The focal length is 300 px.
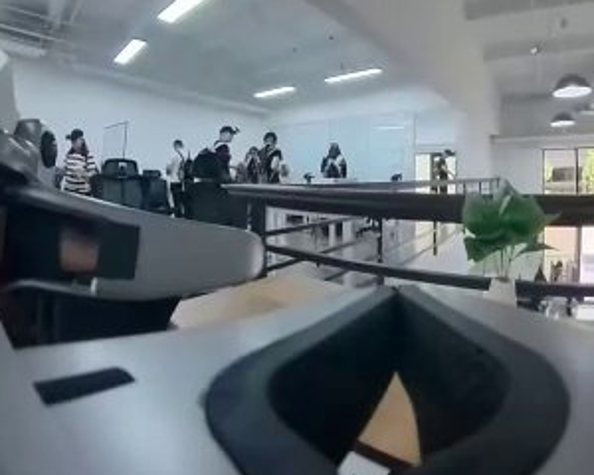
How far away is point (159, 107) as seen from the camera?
16.969 feet

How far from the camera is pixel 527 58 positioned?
330.8cm

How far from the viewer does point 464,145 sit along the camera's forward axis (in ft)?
13.904

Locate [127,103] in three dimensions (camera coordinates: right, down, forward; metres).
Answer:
(-3.038, -2.042, 4.830)

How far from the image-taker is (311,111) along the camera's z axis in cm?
561.7

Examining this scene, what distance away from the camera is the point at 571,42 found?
8.600 feet

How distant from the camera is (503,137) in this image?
14.558 feet

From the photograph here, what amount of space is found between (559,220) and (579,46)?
5027 millimetres

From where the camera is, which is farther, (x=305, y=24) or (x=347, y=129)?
(x=347, y=129)

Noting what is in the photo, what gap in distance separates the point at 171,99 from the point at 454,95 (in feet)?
16.146

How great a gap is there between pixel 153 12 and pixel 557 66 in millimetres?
7044

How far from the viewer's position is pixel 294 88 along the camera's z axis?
5.578 metres

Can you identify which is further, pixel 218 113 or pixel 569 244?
pixel 218 113

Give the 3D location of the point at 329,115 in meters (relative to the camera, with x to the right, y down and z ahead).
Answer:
(0.548, -2.303, 5.450)

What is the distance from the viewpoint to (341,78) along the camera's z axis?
15.770 ft

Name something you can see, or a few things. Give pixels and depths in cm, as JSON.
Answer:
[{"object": "small green plant", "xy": [507, 228], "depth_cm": 36.6}]

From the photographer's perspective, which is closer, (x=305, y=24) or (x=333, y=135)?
(x=305, y=24)

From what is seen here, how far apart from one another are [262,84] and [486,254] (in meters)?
6.379
